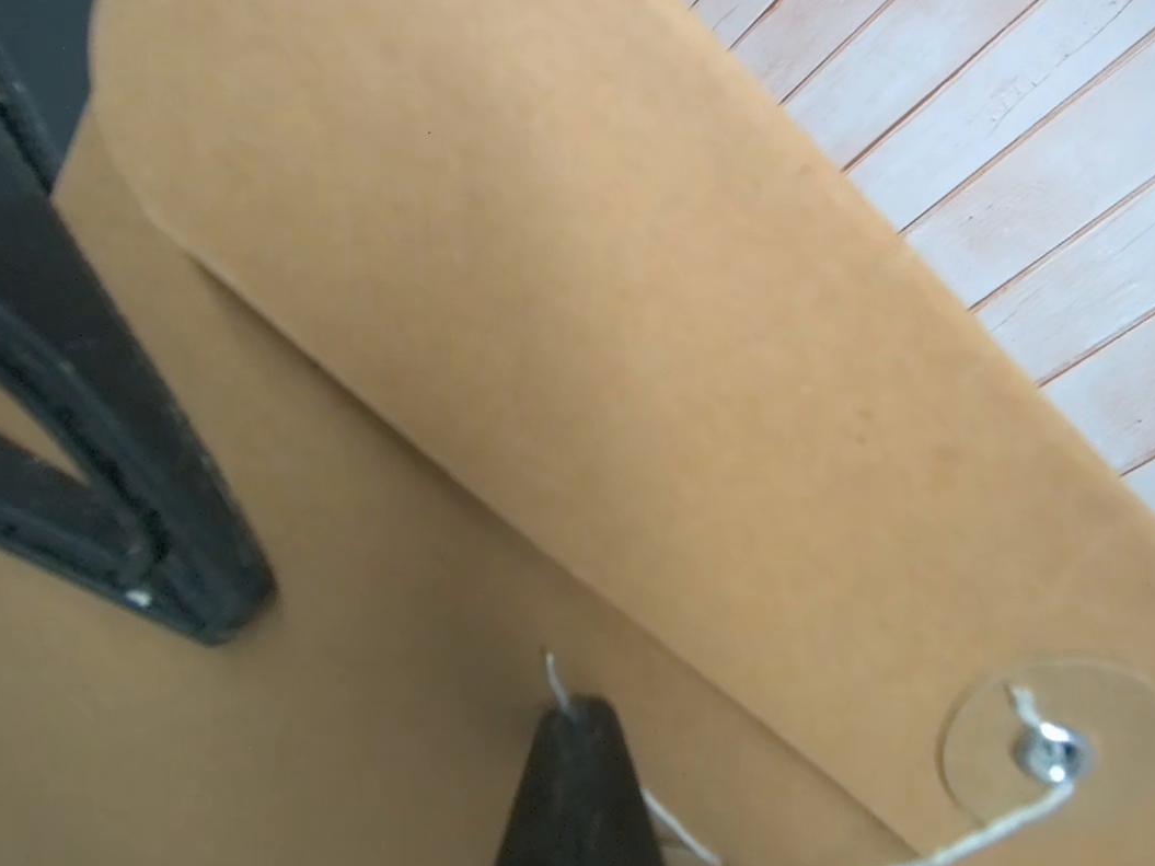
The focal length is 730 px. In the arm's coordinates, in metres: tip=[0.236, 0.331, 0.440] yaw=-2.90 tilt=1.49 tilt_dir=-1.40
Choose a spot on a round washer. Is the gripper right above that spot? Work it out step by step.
Round washer: at (1053, 749)
Where the gripper would land: (587, 750)
Offset right in the image: about 0.035 m
Offset up in the image: about -0.004 m
Image right, in the arm's axes = (cos(yaw), sin(yaw)) = (cos(-2.90), sin(-2.90)) = (-0.971, -0.239)
Image up, in the arm's axes = (-sin(yaw), cos(yaw)) = (0.239, -0.971)
Move = offset right * image right + offset up * image up = 0.035 * (-0.971, -0.239) + (-0.004) * (0.239, -0.971) = (-0.035, -0.004) m
Target = tip + move = (0.236, 0.331) + (-0.035, -0.004) = (0.201, 0.327) m
Length of the move = sqrt((-0.035)^2 + (-0.004)^2) = 0.035 m
Lined up (within 0.02 m)? 0.035 >= 0.02, so no
